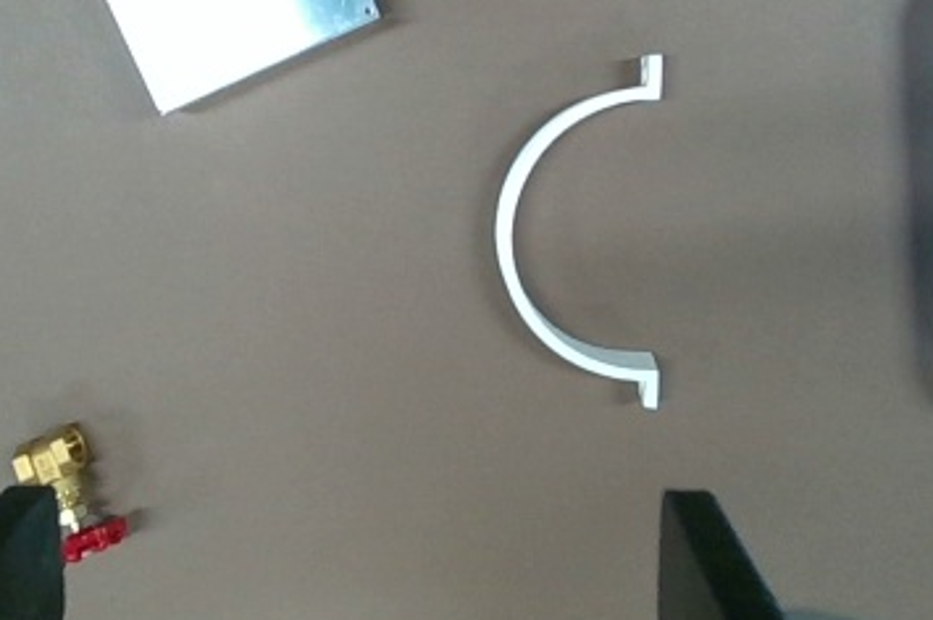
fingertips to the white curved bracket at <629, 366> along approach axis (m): 0.406
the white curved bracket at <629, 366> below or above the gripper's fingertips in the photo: above
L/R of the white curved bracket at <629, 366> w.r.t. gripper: right
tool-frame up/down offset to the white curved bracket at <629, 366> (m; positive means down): 0.090
